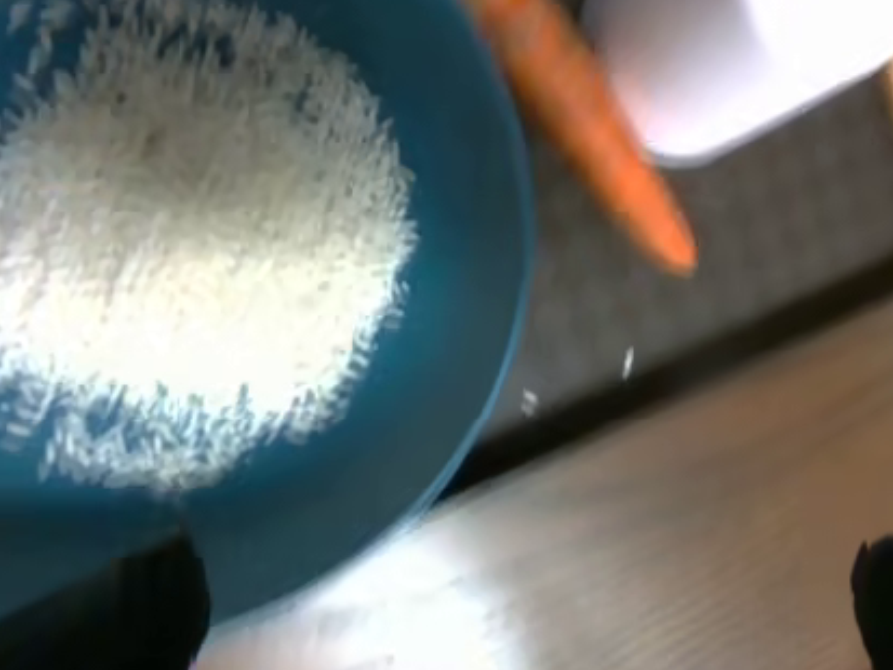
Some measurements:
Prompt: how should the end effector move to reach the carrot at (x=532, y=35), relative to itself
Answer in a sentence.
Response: 0.1 cm to the right, 5.8 cm up and 14.9 cm forward to get there.

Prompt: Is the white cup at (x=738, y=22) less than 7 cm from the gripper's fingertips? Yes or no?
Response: No.

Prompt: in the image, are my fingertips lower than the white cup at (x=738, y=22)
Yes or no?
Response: Yes.

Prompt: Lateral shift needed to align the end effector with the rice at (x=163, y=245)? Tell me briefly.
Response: About 10.4 cm to the left, I think.

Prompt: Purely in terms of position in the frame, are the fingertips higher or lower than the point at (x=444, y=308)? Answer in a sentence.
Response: In the frame, the fingertips appear lower than the point at (x=444, y=308).

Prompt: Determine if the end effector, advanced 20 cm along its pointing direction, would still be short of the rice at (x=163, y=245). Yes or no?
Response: No.

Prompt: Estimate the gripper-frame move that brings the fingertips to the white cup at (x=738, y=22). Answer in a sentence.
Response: The fingertips will meet the white cup at (x=738, y=22) after a gripper-frame move of 5.0 cm to the right, 6.4 cm up and 11.2 cm forward.

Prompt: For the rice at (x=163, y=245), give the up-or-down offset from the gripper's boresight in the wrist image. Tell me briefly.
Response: 0.5 cm up relative to the gripper axis.

